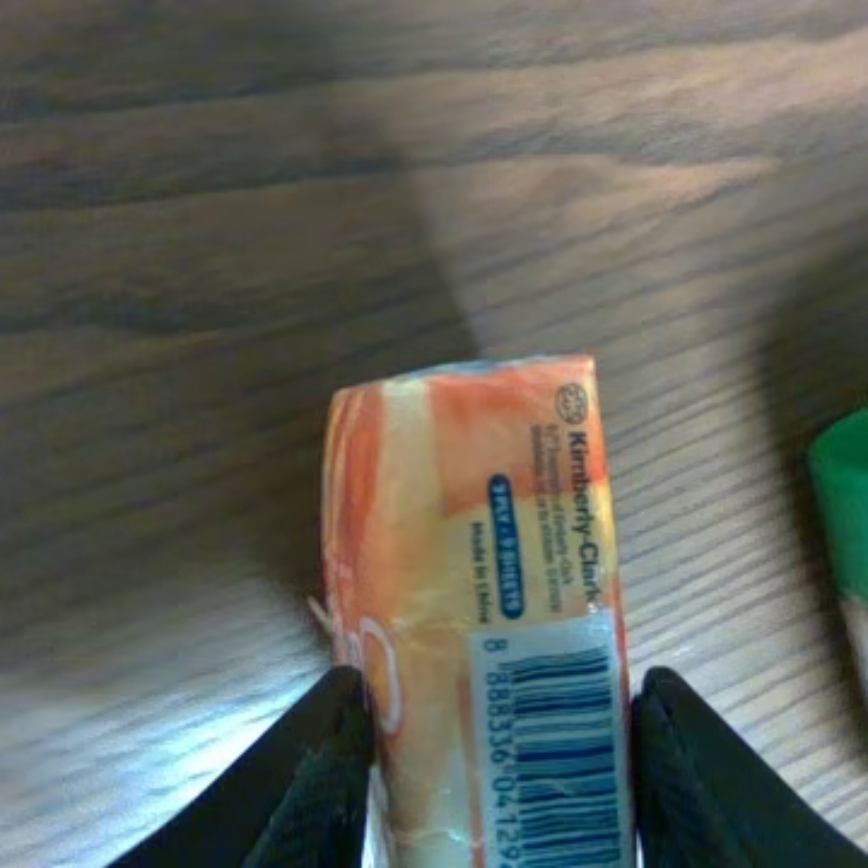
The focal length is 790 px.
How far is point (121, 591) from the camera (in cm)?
11.9
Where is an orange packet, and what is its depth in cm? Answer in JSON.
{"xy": [468, 526], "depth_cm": 8.2}
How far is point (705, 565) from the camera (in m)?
0.15
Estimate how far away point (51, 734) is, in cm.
11.7
